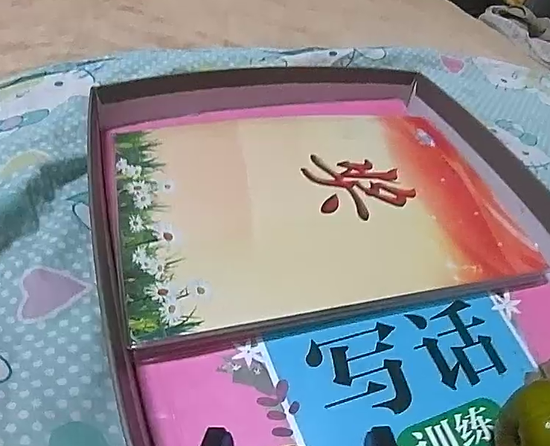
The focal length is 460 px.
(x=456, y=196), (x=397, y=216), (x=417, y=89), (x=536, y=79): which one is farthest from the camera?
(x=536, y=79)

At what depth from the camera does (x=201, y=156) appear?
0.235 metres

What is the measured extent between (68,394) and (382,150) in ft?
0.681

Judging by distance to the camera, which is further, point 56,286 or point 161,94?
point 161,94

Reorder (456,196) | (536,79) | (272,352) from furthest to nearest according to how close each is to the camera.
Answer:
(536,79)
(456,196)
(272,352)

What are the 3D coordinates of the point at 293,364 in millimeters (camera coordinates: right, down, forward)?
(7, 52, 162)

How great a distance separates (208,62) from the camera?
1.118 ft

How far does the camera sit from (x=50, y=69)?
0.320 meters

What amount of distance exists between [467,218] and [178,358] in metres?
0.161

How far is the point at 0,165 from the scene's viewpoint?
232mm

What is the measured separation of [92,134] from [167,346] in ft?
0.399

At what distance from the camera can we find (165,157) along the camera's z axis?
0.232 meters

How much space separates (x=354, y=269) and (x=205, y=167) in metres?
0.092

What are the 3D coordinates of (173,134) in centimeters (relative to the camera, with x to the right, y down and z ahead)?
(-5.6, -5.1, 24.8)

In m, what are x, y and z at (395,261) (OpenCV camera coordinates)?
(0.053, 0.016, 0.195)

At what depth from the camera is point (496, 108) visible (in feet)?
1.211

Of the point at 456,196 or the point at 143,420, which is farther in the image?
the point at 456,196

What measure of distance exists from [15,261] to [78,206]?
47 mm

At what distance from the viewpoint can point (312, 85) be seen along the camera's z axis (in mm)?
297

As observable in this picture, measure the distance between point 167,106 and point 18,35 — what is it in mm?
293

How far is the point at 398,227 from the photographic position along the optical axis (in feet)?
0.696

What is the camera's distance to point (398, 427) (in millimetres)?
147

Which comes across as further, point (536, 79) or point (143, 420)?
point (536, 79)
